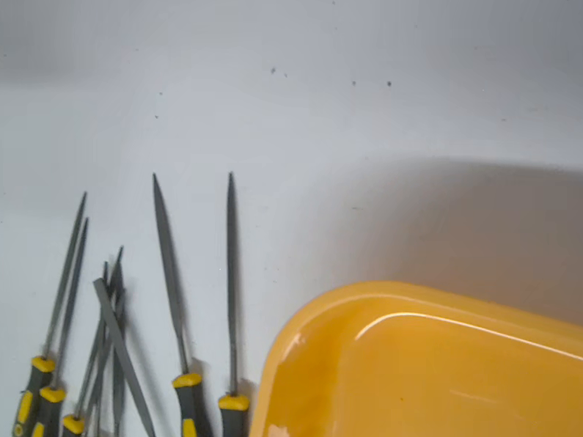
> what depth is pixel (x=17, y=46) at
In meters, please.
0.34 meters
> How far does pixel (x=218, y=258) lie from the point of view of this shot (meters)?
0.28 meters
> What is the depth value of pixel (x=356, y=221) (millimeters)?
255 millimeters
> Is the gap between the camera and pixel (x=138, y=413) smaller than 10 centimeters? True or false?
false
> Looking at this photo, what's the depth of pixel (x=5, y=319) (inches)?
14 inches
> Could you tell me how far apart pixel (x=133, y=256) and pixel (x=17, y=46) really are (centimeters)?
18 centimeters
